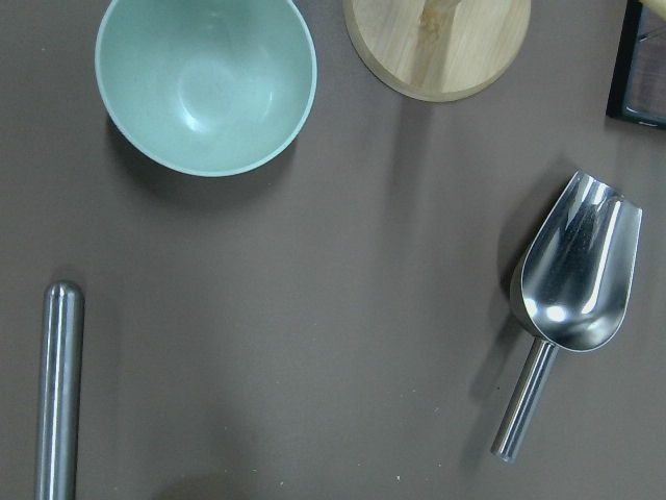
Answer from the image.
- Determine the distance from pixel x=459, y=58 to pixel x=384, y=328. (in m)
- They're about 0.219 m apart.
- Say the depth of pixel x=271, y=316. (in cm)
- Around 37.5 cm.
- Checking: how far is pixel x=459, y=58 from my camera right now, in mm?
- About 371 mm.
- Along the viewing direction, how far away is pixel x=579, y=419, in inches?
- It's 16.8 in away.
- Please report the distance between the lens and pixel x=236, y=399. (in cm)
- The depth is 37.6 cm.
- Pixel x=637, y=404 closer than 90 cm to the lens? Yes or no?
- yes
